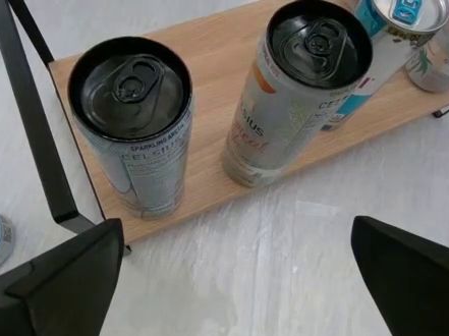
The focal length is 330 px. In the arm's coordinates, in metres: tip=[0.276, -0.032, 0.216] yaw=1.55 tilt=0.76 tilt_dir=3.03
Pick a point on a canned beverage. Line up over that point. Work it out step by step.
Canned beverage: at (129, 90)
Where the gripper would land: (198, 293)
Offset right in the image ≈ -0.043 m
Offset up in the image ≈ 0.070 m
Image right, in the arm's axes = (cos(yaw), sin(yaw)) = (cos(1.55), sin(1.55)) = (0.021, 1.000)
Image up, in the arm's axes = (-sin(yaw), cos(yaw)) = (-1.000, 0.021)
Move = offset right × image right + offset up × image up = -0.043 × (0.021, 1.000) + 0.070 × (-1.000, 0.021) = (-0.071, -0.042) m
Target = tip + move = (0.276, -0.032) + (-0.071, -0.042) = (0.205, -0.074) m
Distance to move = √((-0.071)² + (-0.042)²) = 0.082 m
Lined up already (within 0.02 m)? 0.082 ≥ 0.02, so no
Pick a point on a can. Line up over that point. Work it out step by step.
Can: at (315, 49)
Where the gripper would land: (198, 293)
Offset right in the image ≈ 0.044 m
Offset up in the image ≈ 0.100 m
Image right, in the arm's axes = (cos(yaw), sin(yaw)) = (cos(1.55), sin(1.55)) = (0.021, 1.000)
Image up, in the arm's axes = (-sin(yaw), cos(yaw)) = (-1.000, 0.021)
Move = offset right × image right + offset up × image up = 0.044 × (0.021, 1.000) + 0.100 × (-1.000, 0.021) = (-0.099, 0.046) m
Target = tip + move = (0.276, -0.032) + (-0.099, 0.046) = (0.177, 0.014) m
Distance to move = √((-0.099)² + 0.046²) = 0.109 m
Lined up already (within 0.02 m)? 0.109 ≥ 0.02, so no
